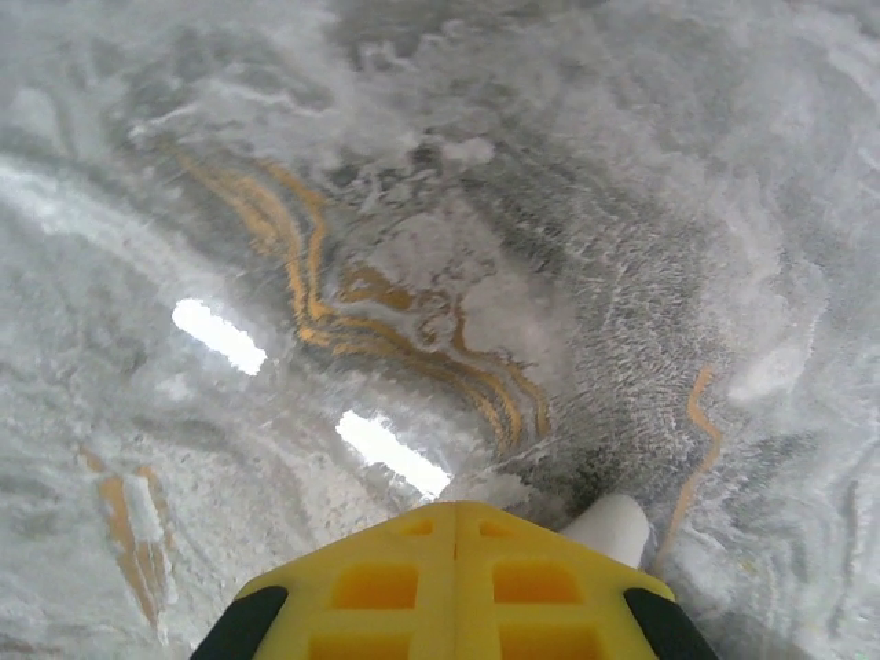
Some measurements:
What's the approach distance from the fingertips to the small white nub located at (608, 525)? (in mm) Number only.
12
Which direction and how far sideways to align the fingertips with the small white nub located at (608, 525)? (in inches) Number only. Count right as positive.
1.2
